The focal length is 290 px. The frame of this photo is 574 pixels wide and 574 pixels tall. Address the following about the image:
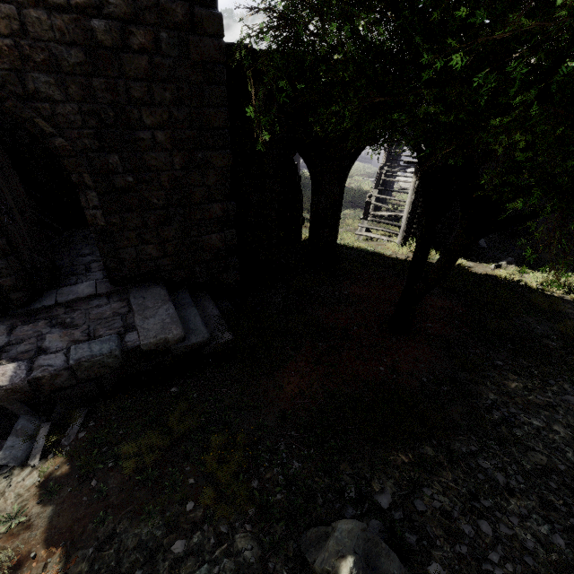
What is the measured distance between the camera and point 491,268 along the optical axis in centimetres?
1184

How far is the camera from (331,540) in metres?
3.14

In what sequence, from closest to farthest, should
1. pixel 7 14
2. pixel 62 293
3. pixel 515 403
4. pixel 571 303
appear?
pixel 7 14 → pixel 515 403 → pixel 62 293 → pixel 571 303

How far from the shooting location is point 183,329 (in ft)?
19.8

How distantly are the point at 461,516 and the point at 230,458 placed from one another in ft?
11.1

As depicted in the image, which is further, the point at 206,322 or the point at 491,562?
the point at 206,322

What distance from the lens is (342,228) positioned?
1762 cm

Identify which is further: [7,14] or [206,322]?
[206,322]

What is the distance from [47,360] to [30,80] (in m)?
4.82

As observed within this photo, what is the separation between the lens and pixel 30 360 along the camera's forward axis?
518 cm

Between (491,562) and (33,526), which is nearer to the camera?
(491,562)

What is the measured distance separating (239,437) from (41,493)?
2.87m

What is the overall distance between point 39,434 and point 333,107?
688 centimetres

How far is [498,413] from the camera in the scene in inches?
218

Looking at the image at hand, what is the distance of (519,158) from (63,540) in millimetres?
6941

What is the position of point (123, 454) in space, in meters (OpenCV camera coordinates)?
(-2.61, 2.67, 4.58)

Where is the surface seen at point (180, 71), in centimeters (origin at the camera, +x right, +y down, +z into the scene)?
(-214, -435, 579)

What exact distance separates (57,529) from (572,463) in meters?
7.78

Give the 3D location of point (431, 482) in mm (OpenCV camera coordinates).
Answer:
(2208, 2974, 4375)

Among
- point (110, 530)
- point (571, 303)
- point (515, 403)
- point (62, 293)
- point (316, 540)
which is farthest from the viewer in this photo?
point (571, 303)

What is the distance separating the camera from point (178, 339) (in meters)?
5.98

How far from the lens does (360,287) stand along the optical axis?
1014 cm

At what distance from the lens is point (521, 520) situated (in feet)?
13.0
